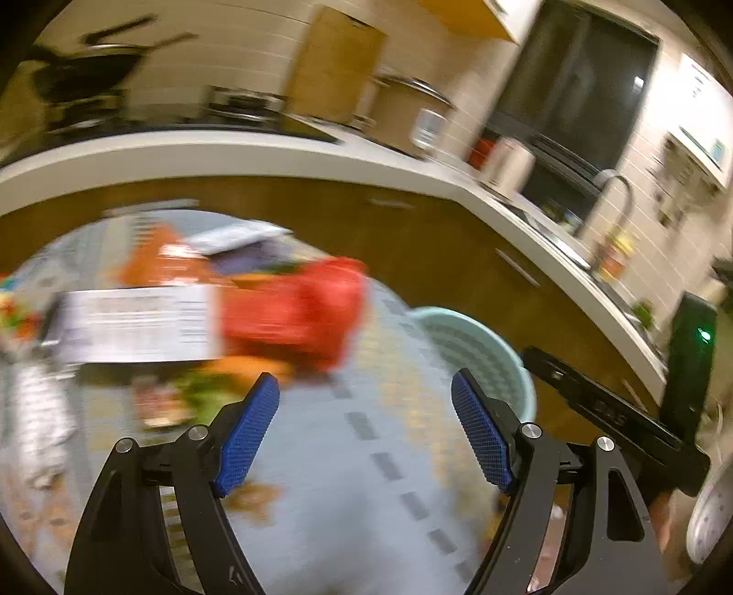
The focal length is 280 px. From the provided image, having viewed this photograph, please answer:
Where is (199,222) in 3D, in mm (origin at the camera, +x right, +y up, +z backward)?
(-227, 110, -323)

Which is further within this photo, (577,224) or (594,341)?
(577,224)

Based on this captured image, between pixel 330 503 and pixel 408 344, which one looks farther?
pixel 408 344

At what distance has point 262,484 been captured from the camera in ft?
0.51

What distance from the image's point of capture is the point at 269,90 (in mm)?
713

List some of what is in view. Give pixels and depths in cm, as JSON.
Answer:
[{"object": "pale green basket", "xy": [481, 353], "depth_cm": 53.2}]

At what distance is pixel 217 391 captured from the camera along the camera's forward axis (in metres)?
0.17

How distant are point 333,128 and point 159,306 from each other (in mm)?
778

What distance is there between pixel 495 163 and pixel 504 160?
0.04m

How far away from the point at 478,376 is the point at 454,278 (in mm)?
374

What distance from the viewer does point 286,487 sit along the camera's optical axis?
6.35 inches

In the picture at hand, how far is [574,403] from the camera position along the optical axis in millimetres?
126

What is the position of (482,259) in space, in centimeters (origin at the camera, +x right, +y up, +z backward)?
(33.1, 12.5, -75.2)

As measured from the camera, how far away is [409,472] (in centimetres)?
19.9

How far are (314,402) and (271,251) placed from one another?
16.1cm

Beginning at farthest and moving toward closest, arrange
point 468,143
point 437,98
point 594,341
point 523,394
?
1. point 468,143
2. point 437,98
3. point 594,341
4. point 523,394

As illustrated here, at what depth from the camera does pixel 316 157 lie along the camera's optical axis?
42.6cm

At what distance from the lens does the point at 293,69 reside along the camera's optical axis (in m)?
0.69
